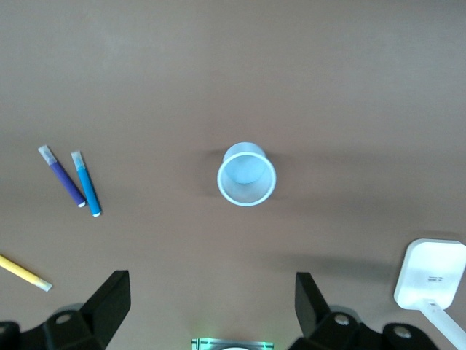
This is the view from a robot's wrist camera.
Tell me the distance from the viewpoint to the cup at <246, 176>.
54.0 centimeters
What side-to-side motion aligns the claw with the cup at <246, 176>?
right by 3.7 centimeters
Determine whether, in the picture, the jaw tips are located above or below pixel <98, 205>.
below
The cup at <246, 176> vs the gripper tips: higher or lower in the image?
higher
